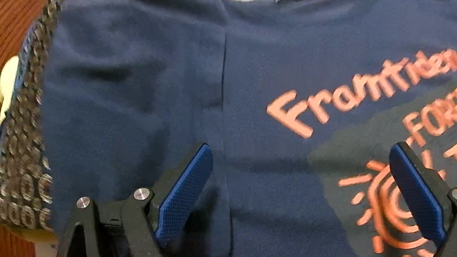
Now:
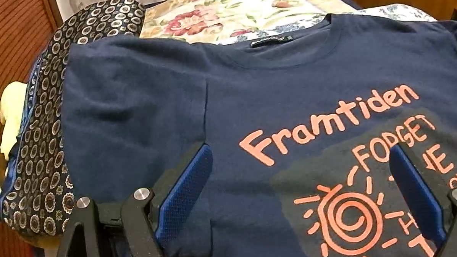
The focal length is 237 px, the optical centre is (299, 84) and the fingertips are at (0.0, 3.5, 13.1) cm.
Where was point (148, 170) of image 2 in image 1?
[149, 142]
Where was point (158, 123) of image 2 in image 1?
[164, 84]
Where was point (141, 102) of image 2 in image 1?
[143, 58]
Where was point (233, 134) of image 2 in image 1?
[259, 97]
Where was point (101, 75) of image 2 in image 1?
[95, 25]
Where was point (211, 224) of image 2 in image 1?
[231, 214]
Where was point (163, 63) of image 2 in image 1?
[172, 13]
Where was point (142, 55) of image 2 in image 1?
[147, 5]
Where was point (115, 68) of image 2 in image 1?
[113, 16]
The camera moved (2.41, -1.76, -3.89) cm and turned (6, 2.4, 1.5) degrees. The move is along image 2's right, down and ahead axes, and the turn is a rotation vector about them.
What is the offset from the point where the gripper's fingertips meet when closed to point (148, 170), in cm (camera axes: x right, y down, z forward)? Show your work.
Match in image 1: (149, 142)
Lens distortion: too large to triangulate
Depth ~ 15.2 cm
Right of the camera ~ -12.0 cm
Down from the camera ~ 6.9 cm
Offset = (right, down, depth) - fingertips = (-12.0, 6.9, 15.2) - (0.0, 3.5, 13.1) = (-12.0, 3.4, 2.1) cm
If I closed now, would that point be between the fingertips? no
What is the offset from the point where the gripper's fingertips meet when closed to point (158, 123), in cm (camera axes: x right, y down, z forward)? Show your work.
Match in image 1: (164, 84)
Lens distortion: too large to triangulate
Depth ~ 18.4 cm
Right of the camera ~ -12.7 cm
Down from the camera ~ 3.5 cm
Offset = (right, down, depth) - fingertips = (-12.7, 3.5, 18.4) - (0.0, 3.5, 13.1) = (-12.7, 0.0, 5.3) cm
If I closed now, would that point be between the fingertips? no
